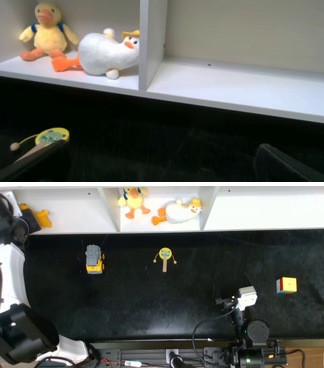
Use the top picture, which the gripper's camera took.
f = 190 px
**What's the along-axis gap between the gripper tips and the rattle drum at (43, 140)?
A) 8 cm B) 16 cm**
B

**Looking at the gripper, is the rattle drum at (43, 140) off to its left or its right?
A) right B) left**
B

